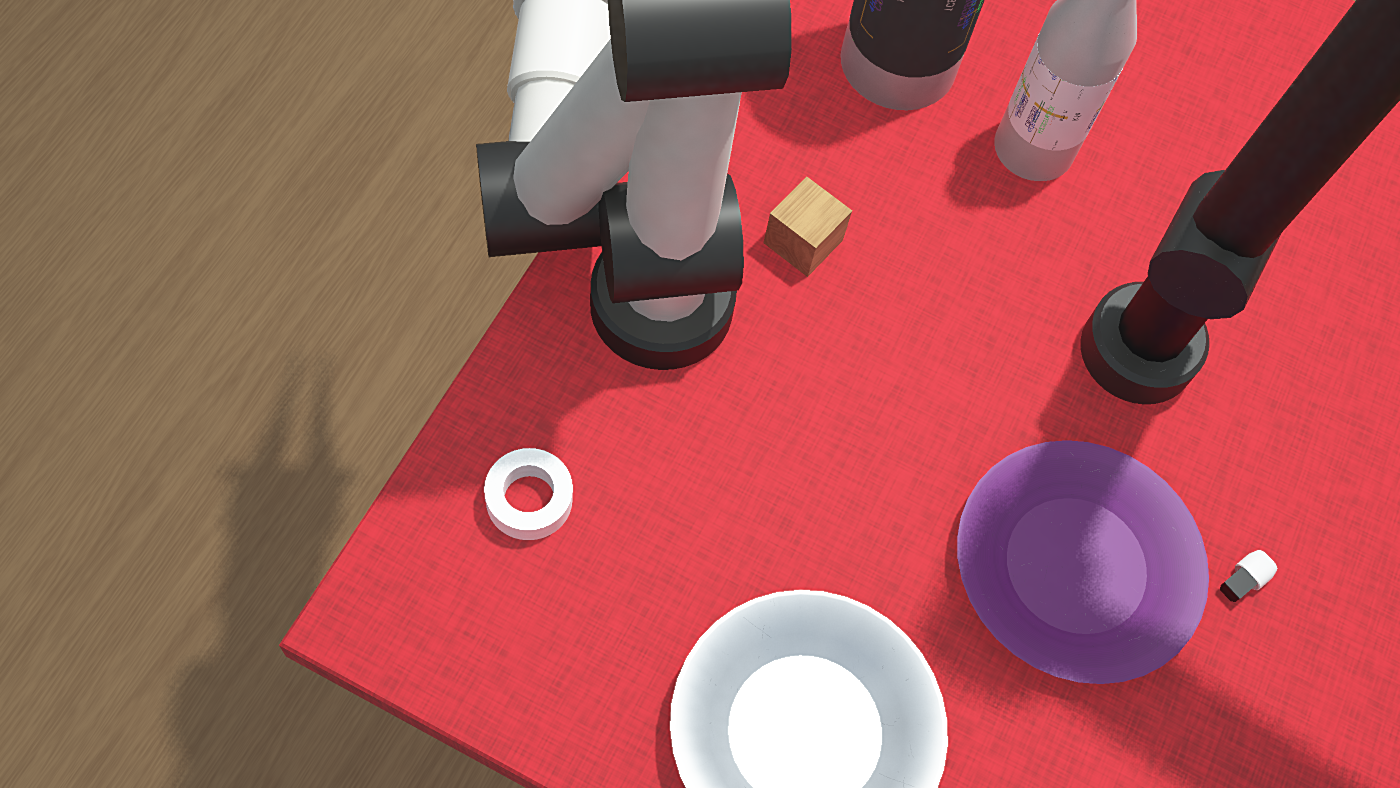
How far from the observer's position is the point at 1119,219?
1.12 meters

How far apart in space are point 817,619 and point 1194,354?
1.034 feet

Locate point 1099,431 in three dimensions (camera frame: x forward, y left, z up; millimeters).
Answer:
(1045, -269, -25)

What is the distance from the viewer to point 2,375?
1.75m

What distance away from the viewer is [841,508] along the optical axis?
1007 millimetres

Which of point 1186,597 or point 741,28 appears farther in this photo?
point 1186,597

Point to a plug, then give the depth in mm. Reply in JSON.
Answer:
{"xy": [1249, 575], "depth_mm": 995}

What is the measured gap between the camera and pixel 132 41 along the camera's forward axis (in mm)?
1954

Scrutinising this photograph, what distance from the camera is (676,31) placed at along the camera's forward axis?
73.7 cm

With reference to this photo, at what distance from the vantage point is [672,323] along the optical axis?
39.95 inches

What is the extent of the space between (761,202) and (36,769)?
100.4 centimetres

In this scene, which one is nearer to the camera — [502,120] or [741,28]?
[741,28]

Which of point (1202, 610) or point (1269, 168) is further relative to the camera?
point (1202, 610)

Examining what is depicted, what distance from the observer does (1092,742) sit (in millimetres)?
955

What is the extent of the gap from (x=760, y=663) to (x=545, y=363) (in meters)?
0.25

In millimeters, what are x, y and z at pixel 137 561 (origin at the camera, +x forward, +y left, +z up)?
(1675, 607, -181)

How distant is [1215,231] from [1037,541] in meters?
0.23

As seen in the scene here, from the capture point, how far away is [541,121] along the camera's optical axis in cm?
100.8
